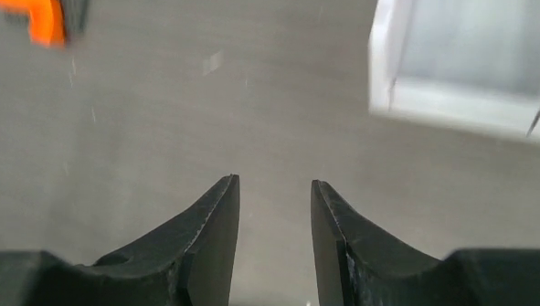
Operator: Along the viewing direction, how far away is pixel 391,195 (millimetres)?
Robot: The depth is 310 mm.
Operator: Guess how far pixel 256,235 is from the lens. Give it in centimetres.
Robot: About 35.7 cm.
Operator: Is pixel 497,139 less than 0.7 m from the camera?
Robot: Yes
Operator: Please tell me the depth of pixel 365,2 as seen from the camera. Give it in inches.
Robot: Somewhere near 12.5 in.
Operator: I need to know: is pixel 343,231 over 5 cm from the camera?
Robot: Yes
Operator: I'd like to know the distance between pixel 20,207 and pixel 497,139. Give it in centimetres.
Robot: I'd say 51.4 cm.
